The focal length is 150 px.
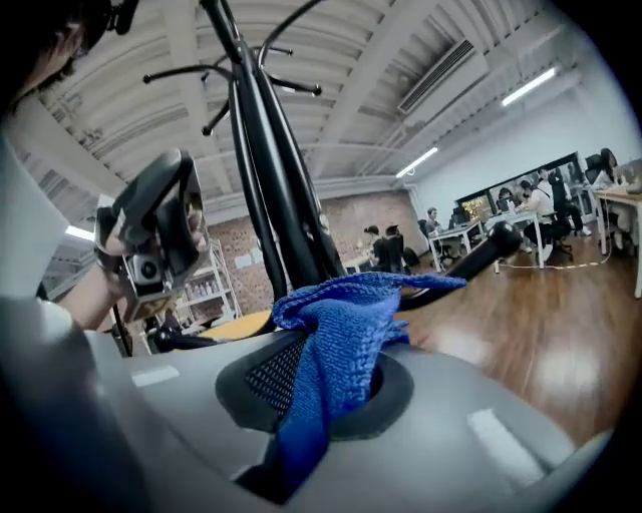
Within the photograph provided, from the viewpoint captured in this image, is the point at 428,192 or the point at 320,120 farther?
the point at 428,192

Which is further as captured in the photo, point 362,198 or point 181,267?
point 362,198

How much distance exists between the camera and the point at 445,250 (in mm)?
2993

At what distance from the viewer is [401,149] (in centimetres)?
261.8

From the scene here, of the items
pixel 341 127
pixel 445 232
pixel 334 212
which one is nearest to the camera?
pixel 341 127

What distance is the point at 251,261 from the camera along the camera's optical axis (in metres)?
2.94

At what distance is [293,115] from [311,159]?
1.11 meters

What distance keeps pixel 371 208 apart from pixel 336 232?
1.37m

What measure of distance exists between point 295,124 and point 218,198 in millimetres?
1812

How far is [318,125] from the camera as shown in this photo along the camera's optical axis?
1975mm

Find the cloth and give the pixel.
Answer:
(336,345)

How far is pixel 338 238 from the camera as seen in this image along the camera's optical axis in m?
3.59

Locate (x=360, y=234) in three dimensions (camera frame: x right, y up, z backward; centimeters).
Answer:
(107.3, 48.5, -380.2)

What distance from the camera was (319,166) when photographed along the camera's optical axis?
8.818 ft

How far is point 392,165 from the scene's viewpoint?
371.5cm

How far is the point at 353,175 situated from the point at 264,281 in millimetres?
3408

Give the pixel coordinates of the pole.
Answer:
[276, 209]

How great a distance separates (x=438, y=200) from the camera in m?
3.72

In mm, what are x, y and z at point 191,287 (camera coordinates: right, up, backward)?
(-2557, -668, -2490)
